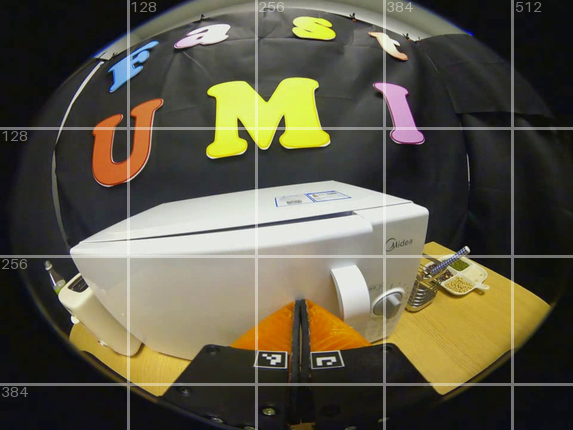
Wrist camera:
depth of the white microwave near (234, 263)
The depth at the white microwave near (234, 263) is 4.7 inches.
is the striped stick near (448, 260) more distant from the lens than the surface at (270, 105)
nope
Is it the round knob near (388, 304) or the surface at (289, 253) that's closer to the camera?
In the comparison between the round knob near (388, 304) and the surface at (289, 253), the closer to the camera is the surface at (289, 253).
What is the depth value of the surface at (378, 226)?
The distance between the lens and the surface at (378, 226) is 4.9 inches.
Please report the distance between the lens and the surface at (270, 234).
In camera coordinates, the surface at (270, 234) has a depth of 4.9 inches.
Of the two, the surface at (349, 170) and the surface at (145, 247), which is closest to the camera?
Comparing the surface at (349, 170) with the surface at (145, 247), the nearer to the camera is the surface at (145, 247).
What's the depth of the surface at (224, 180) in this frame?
The distance from the camera to the surface at (224, 180) is 18.3 inches.
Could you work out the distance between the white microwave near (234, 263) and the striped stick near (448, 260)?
The estimated distance from the striped stick near (448, 260) to the white microwave near (234, 263) is 12.4 inches.
